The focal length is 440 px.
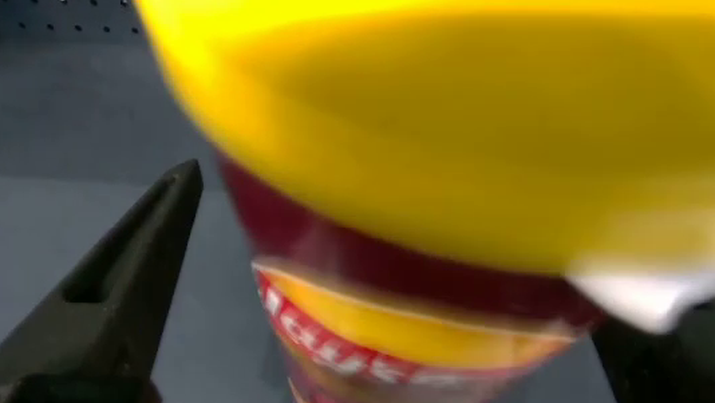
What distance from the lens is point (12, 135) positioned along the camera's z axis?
29.2cm

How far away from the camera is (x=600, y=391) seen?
215mm

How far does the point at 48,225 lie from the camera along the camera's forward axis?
25.0 centimetres

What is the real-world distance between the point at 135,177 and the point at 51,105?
0.106 m

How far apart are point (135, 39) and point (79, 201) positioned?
0.548ft

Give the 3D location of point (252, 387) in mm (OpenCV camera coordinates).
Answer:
(-48, 85, 203)

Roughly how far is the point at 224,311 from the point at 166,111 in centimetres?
16.8

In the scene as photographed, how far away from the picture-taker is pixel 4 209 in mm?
254

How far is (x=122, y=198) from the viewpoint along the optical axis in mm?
266

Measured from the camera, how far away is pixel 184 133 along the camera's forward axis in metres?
0.304

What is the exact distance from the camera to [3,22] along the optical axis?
1.151ft

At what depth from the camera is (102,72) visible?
33.9 cm

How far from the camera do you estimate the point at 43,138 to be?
0.959 ft

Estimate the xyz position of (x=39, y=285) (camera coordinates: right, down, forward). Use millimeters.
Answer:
(-168, 45, 227)

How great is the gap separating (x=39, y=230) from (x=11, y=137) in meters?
0.093

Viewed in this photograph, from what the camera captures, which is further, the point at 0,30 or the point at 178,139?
the point at 0,30

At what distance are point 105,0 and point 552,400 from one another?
401mm

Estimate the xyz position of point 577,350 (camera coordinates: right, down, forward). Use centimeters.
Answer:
(10.9, 7.4, 22.7)

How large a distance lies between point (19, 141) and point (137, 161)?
8.6 centimetres
